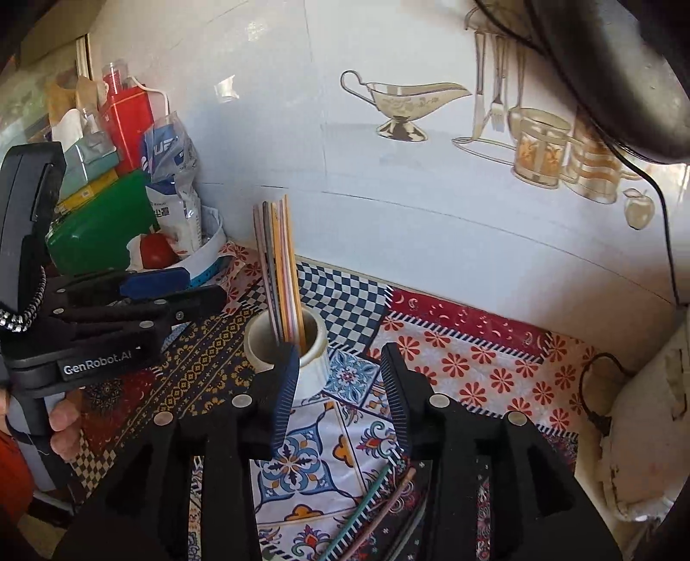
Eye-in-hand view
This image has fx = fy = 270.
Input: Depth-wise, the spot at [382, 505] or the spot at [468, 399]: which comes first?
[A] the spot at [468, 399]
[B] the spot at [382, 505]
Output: B
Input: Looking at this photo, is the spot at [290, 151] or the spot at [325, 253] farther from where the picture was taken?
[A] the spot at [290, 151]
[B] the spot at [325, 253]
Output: B
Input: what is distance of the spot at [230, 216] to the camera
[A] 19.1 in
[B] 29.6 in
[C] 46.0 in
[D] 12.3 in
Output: A
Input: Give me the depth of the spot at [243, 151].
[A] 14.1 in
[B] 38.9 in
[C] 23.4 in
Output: A
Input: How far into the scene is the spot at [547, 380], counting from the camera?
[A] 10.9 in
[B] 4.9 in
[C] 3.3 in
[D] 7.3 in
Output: A
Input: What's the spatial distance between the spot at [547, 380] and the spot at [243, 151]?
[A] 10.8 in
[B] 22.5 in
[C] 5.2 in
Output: B
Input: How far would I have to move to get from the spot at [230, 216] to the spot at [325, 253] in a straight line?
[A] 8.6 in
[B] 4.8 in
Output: A
